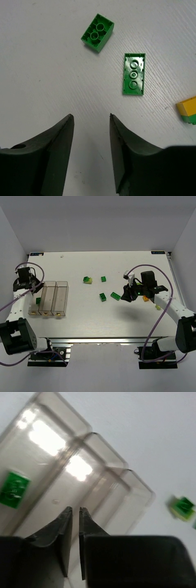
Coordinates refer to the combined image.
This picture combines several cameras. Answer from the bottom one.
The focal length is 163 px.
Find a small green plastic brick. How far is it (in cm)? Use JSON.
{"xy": [13, 490], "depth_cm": 22.7}
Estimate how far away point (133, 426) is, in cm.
30.6
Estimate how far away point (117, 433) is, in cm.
29.7
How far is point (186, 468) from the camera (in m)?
0.375
